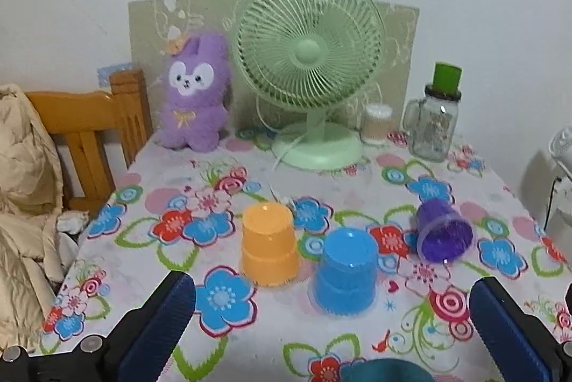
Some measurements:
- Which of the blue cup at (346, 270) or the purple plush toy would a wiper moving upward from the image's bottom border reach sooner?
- The blue cup
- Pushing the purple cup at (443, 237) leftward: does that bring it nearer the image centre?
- Yes
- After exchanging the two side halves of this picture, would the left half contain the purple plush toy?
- No
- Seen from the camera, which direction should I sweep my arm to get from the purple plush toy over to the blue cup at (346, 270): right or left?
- Right
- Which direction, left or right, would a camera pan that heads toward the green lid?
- Right
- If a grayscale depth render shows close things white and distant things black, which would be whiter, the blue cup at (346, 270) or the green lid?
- The blue cup
